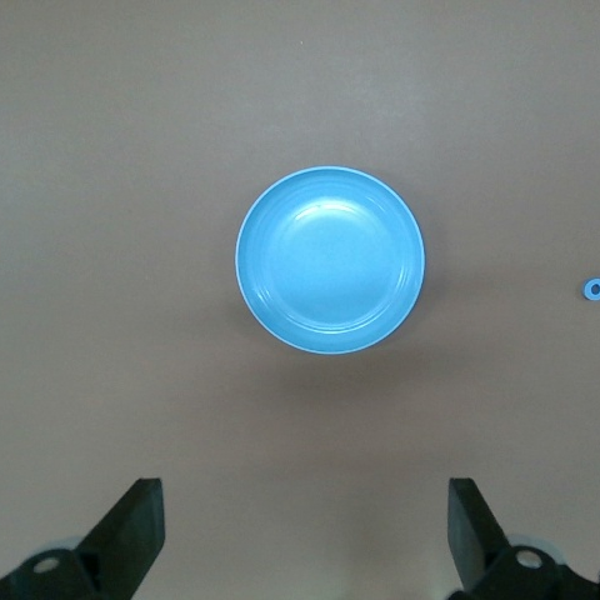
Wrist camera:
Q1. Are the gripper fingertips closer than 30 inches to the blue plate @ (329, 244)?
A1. yes

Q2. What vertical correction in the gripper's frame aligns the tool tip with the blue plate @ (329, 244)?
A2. up by 3.8 inches

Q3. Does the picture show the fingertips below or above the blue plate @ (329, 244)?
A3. below

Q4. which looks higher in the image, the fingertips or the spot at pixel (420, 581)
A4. the fingertips

